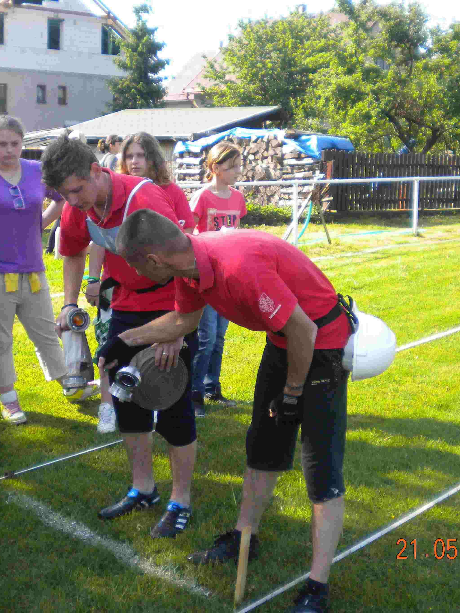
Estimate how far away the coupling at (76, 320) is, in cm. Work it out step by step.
Edge pixels: (77, 307), (77, 331)
True size parallel to the image plane ≈ 9.2 cm
Size in pixels = 331 - 307 = 24 px
Focal length ≈ 830 px
Distance from the camera = focal length · true size / size in pixels = 830 · 9.2 / 24 = 318.2 cm
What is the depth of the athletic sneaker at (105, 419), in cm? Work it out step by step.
Edge pixels: (106, 402), (106, 434)
True size parallel to the image plane ≈ 17.6 cm
Size in pixels = 434 - 402 = 32 px
Distance from the camera = focal length · true size / size in pixels = 830 · 17.6 / 32 = 456.5 cm
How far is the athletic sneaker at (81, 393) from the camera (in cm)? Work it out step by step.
Edge pixels: (64, 396), (99, 388)
True size parallel to the image plane ≈ 22.1 cm
Size in pixels = √((99 - 64)² + (396 - 388)²) = 36 px
Distance from the camera = focal length · true size / size in pixels = 830 · 22.1 / 36 = 509.5 cm
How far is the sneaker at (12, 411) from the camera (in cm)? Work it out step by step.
Edge pixels: (11, 401), (17, 424)
True size parallel to the image plane ≈ 13.8 cm
Size in pixels = √((17 - 11)² + (424 - 401)²) = 24 px
Distance from the camera = focal length · true size / size in pixels = 830 · 13.8 / 24 = 477.2 cm
